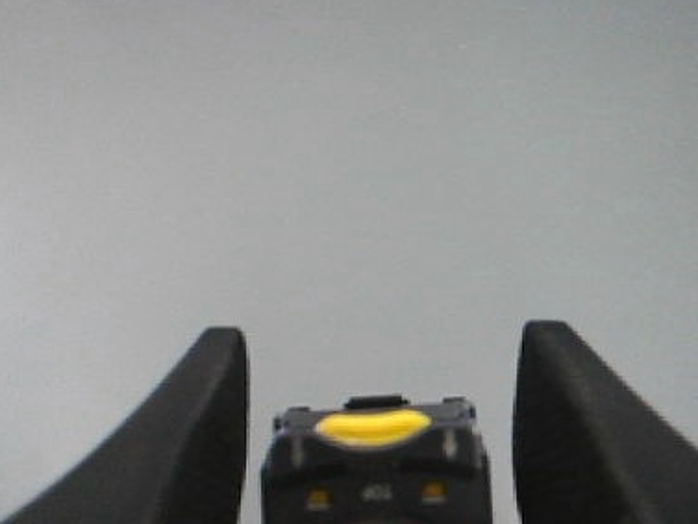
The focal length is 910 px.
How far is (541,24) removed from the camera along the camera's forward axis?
7.634 ft

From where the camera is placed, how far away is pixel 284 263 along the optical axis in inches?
68.56

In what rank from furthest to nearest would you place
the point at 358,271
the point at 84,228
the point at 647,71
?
the point at 647,71 → the point at 84,228 → the point at 358,271

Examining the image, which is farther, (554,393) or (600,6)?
(600,6)

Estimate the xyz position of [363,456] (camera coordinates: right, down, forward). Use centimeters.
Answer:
(0.2, 2.6, 12.8)

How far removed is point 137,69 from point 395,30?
0.695 m

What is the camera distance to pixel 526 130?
1964 mm

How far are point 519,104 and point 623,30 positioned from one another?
42.6 centimetres

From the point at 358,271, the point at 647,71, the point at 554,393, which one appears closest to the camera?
the point at 554,393

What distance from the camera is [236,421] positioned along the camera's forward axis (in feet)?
0.357

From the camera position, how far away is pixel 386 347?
1.545m

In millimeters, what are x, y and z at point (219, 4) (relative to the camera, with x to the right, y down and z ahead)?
(-389, -767, 2688)

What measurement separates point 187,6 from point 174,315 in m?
1.353

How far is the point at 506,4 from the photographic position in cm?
243.9

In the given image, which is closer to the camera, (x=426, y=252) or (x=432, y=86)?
(x=426, y=252)

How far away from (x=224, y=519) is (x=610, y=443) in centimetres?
4.3

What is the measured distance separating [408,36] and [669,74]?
2.247 feet

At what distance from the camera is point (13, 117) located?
2321mm

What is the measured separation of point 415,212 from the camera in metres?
1.806

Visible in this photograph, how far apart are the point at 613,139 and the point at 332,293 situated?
707 mm

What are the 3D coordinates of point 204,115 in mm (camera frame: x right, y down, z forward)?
(-349, -353, 2199)

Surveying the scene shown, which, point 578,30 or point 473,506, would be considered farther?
point 578,30

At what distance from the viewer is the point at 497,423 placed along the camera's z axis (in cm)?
139.4
